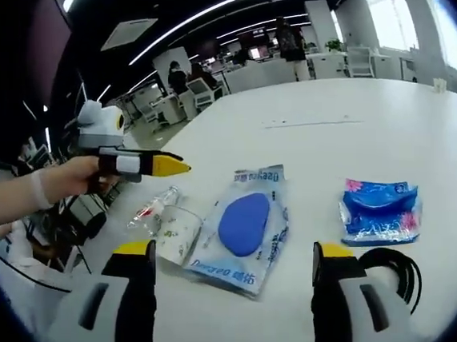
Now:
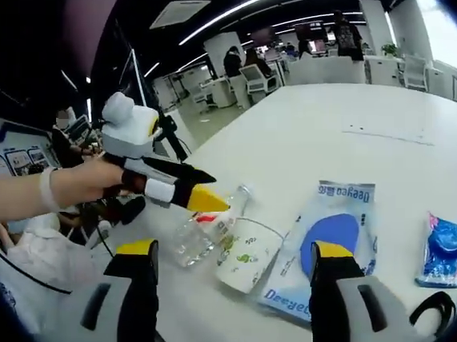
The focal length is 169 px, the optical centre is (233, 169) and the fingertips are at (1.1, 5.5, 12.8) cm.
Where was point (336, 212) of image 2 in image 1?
[247, 194]
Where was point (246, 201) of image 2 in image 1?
[176, 198]
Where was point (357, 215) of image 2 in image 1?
[267, 193]
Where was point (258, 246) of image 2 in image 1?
[178, 224]
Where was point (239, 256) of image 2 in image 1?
[164, 233]
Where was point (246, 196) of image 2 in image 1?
[176, 193]
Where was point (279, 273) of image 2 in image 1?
[202, 246]
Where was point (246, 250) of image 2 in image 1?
[169, 227]
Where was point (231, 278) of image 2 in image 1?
[162, 251]
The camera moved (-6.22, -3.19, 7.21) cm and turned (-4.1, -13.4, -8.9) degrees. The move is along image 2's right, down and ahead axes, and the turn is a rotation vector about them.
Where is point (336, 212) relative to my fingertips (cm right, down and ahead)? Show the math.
Same point in image 1: (247, 194)
Lens distortion: too large to triangulate
Depth by eye ≈ 20.8 cm
Right of the camera ≈ 15.2 cm
Down from the camera ≈ 6.4 cm
From the fingertips = (right, down, depth) - fingertips = (15.2, 6.4, 20.8) - (1.1, 5.5, 12.8) = (14.1, 0.9, 8.0) cm
Would the fingertips close on that exact spot? no
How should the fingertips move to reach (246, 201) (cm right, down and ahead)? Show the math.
Same point in image 1: (176, 198)
Lens distortion: too large to triangulate
Depth by eye ≈ 27.9 cm
Right of the camera = (x - centre x) * depth / focal length = (246 - 233) * 27.9 / 169 = 2.1 cm
Down from the camera = (y - centre y) * depth / focal length = (201 - 169) * 27.9 / 169 = 5.3 cm
From the fingertips = (right, down, depth) - fingertips = (2.1, 5.3, 27.9) - (1.1, 5.5, 12.8) = (1.0, -0.2, 15.1) cm
Would the fingertips close on that exact spot? no
